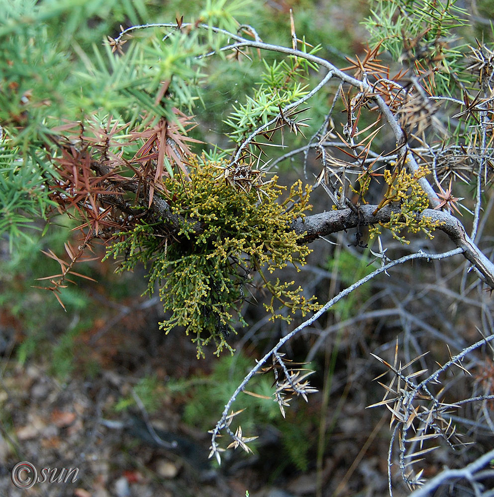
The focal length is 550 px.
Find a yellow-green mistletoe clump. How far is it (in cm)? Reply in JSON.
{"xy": [220, 248], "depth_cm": 25.5}
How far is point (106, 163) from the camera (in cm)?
25.0
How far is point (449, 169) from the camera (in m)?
0.297
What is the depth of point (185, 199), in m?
0.262
